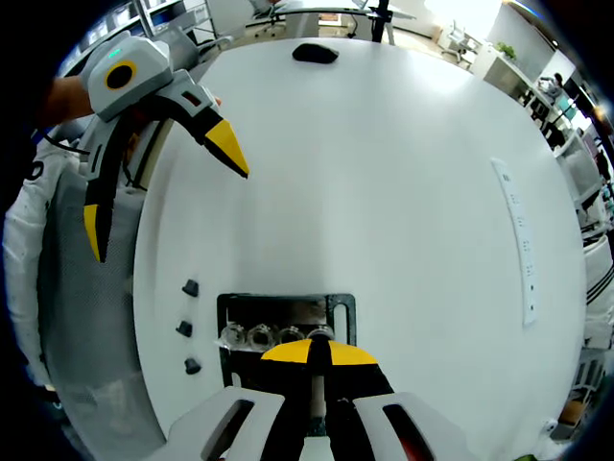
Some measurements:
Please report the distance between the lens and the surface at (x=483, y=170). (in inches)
Close to 9.3 in.
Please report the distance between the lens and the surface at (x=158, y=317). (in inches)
Close to 7.2 in.
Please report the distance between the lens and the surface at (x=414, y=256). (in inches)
Close to 8.0 in.
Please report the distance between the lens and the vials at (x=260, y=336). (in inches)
Close to 5.4 in.
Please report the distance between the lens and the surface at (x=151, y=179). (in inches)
Close to 8.9 in.
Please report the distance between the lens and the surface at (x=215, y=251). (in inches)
Close to 8.0 in.
